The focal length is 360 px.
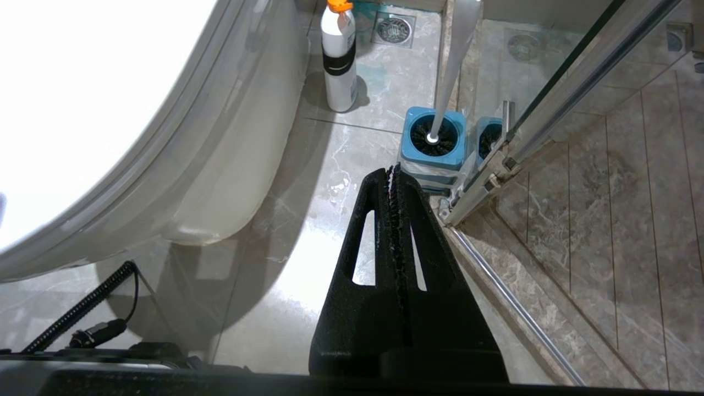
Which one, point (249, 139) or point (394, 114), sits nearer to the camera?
point (249, 139)

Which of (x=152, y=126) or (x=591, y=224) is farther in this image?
(x=591, y=224)

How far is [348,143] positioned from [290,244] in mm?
244

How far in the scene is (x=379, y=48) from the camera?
84.6cm

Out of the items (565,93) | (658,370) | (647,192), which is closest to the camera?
(565,93)

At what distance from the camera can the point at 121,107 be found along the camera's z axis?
1.029ft

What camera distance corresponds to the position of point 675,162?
0.714m

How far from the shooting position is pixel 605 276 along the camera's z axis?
627 millimetres

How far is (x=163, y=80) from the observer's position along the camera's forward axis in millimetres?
319

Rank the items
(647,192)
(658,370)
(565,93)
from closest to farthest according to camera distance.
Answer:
(565,93), (658,370), (647,192)

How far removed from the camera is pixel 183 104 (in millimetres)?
335

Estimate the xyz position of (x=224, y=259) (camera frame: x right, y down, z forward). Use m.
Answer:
(-0.237, 0.112, 0.673)

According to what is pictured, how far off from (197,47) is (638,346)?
0.774 metres

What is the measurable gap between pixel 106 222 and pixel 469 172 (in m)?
0.473

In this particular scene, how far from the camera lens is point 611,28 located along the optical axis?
230 millimetres

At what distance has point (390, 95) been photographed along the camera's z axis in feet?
2.641

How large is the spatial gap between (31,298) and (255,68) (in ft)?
2.080

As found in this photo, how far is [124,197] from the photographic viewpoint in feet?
1.076

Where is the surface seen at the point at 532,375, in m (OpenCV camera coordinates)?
(0.307, 0.295, 0.598)

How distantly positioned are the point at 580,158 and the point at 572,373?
41.7 cm

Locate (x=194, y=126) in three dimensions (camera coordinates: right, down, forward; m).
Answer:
(-0.158, -0.075, 0.363)

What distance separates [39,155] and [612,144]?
92.8 centimetres

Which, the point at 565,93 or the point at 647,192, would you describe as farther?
the point at 647,192
